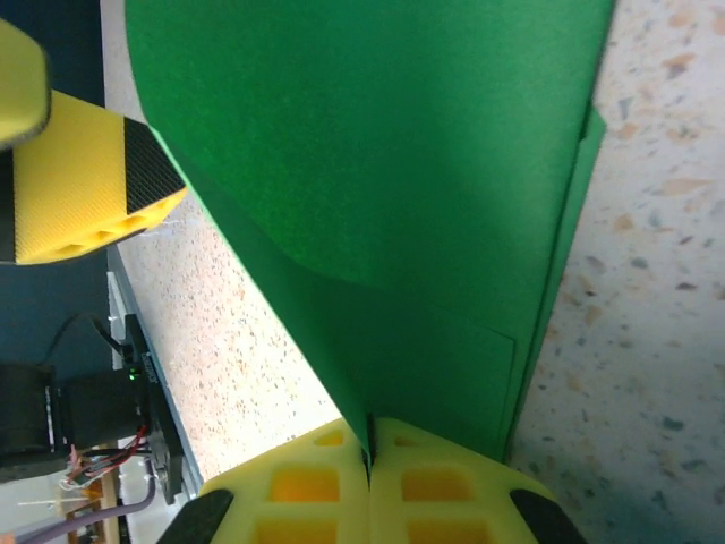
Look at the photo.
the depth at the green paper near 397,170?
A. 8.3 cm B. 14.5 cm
A. 8.3 cm
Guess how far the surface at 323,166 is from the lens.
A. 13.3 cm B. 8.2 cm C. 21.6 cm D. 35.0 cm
B. 8.2 cm
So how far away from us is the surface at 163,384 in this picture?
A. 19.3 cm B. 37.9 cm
B. 37.9 cm
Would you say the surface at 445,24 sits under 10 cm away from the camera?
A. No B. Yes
B. Yes
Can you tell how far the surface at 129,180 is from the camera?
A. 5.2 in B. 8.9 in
A. 5.2 in
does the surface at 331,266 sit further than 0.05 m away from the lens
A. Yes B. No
A. Yes
